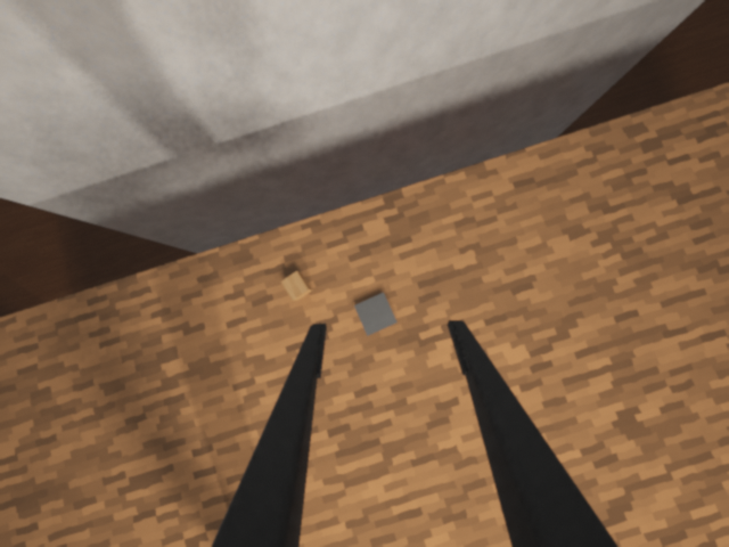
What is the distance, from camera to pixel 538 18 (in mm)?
610

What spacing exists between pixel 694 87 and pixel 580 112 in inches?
30.37

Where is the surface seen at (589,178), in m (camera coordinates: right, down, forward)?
(0.352, -0.149, 0.425)

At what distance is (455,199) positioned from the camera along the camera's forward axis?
0.43 m

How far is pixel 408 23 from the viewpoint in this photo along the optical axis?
0.53 metres

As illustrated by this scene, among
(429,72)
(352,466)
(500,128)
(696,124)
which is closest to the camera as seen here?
(352,466)

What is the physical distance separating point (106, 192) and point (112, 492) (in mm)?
698

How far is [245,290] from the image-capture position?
429 mm

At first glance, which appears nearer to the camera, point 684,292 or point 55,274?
point 684,292

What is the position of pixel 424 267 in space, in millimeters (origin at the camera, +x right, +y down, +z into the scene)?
(93, -10, 420)

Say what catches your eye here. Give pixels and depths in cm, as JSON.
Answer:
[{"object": "tile", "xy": [375, 313], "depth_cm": 40.6}, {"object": "block", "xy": [296, 286], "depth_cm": 40.2}]

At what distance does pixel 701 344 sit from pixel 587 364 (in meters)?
0.16

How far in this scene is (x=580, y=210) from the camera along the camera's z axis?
0.42m

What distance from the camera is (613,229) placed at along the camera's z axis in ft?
1.36

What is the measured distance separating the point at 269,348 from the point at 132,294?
0.24 metres

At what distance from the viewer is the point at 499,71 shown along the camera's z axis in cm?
73.7

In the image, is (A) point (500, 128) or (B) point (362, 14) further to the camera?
(A) point (500, 128)

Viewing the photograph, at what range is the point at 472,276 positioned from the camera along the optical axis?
41.6 centimetres
